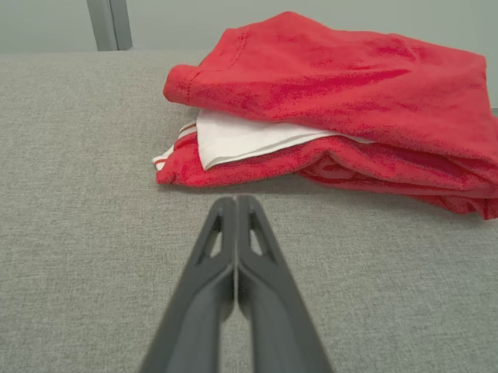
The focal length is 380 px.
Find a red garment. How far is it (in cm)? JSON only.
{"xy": [388, 89], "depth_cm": 21.9}
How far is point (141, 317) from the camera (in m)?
0.18
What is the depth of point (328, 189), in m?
0.24
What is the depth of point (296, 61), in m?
0.26
